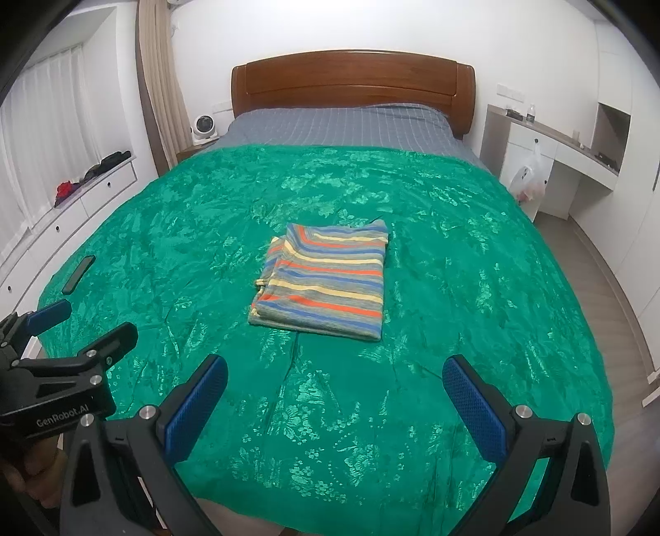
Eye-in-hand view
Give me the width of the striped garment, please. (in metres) 0.201
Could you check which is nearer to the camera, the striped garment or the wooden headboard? striped garment
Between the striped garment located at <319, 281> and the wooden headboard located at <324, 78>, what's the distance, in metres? 1.702
